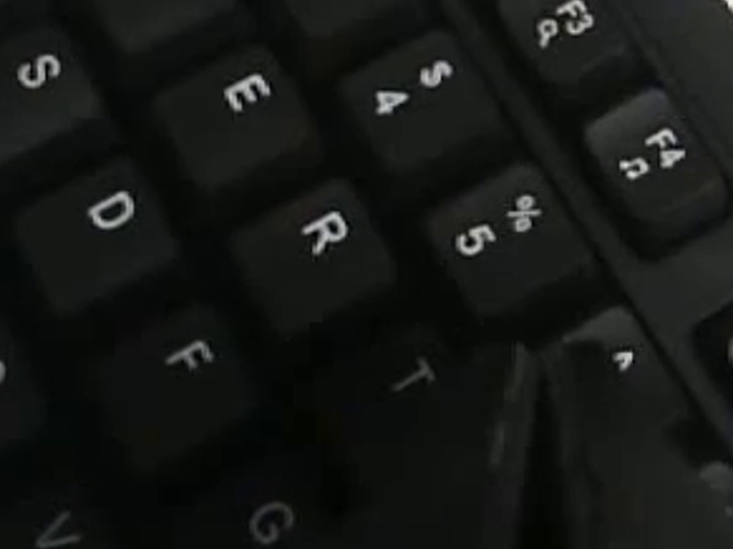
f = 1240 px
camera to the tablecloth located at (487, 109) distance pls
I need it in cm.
I can't find the tablecloth in this picture.
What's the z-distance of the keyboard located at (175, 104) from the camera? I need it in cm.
Estimated at 14.4 cm.
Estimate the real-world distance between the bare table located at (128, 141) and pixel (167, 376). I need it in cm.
I don't see the bare table anywhere in the frame.
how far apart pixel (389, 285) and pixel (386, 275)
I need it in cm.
They're about 0.1 cm apart.
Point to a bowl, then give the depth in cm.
The camera can't see the bowl from here.
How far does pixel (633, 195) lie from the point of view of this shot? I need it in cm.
Pixel (633, 195) sits about 13.5 cm away.
